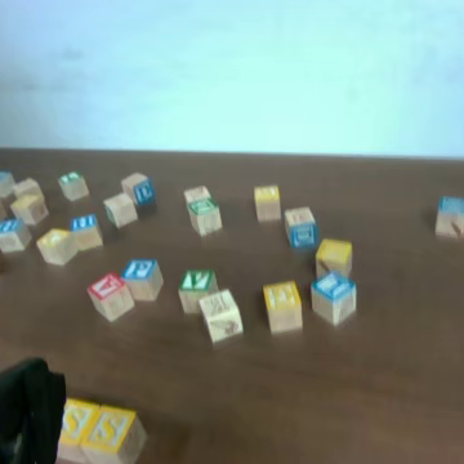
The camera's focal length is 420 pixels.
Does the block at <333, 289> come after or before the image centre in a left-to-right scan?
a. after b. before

a. after

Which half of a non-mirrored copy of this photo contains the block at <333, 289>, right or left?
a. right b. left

a. right

